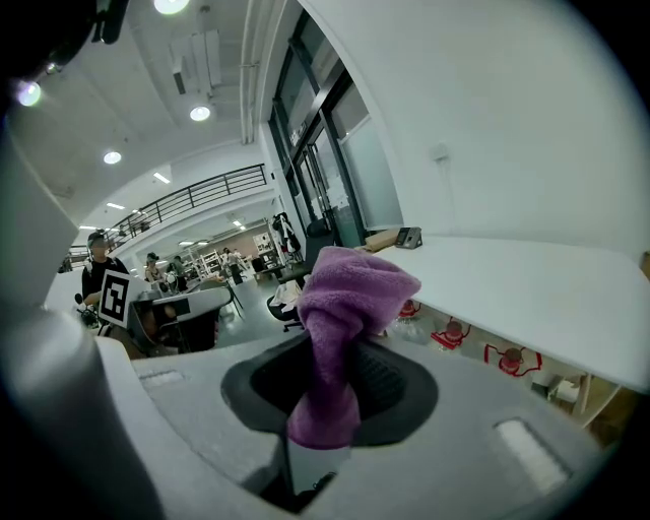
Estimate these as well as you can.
the surface at (205,272) compared to the surface at (238,326), nearer - The surface at (238,326)
the surface at (205,180) depth value - 4.0m
estimated 3D distance, the surface at (205,180) to the surface at (380,251) - 5.9m
range to the surface at (259,146) - 4.6m
